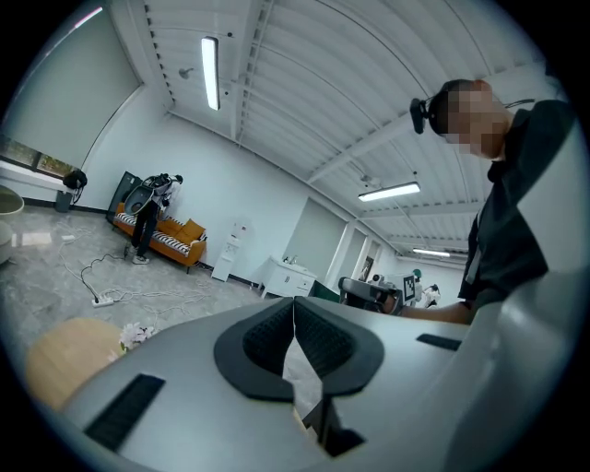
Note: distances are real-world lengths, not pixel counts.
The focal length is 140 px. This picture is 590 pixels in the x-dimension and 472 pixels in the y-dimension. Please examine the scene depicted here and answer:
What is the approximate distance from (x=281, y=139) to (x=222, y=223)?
2.072m

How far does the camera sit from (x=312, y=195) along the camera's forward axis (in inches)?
139.54

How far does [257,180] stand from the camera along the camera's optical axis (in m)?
2.984

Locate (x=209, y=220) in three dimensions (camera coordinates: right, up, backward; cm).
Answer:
(-172.5, 23.4, -261.3)

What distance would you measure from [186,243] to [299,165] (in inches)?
112.62

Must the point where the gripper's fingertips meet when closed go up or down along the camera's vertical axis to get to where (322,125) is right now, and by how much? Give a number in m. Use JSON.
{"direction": "up", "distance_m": 1.655}

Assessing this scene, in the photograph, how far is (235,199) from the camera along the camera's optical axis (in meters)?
2.812

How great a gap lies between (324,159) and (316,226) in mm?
1723

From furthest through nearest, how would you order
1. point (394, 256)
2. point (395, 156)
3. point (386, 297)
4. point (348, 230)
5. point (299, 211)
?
point (394, 256) > point (348, 230) > point (299, 211) > point (395, 156) > point (386, 297)

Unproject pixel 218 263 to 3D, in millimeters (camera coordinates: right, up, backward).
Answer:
(-1416, -587, -2397)

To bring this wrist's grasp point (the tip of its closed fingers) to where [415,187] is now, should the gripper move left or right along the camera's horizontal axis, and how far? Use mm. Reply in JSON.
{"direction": "right", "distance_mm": 1776}

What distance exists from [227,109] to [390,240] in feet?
19.214

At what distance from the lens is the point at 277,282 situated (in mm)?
2679

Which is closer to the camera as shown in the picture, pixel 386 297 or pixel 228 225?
pixel 386 297

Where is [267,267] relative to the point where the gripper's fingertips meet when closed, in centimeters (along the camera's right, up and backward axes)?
(-57.8, -74.6, -291.0)

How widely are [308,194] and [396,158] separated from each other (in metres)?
2.186

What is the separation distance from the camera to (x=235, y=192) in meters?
2.806

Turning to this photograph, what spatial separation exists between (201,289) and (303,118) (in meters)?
2.994

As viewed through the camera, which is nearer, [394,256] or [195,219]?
[195,219]

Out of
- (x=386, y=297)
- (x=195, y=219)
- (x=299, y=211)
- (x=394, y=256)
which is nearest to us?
(x=386, y=297)

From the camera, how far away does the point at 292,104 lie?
5.126 ft

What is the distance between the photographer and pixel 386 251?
4671 millimetres

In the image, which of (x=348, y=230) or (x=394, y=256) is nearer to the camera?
(x=348, y=230)

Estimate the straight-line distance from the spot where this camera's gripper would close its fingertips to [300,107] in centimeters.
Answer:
233.3

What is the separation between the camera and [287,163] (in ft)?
9.889

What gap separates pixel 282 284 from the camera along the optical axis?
2727 mm

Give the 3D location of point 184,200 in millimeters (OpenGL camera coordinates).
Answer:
(-2234, 652, -2403)
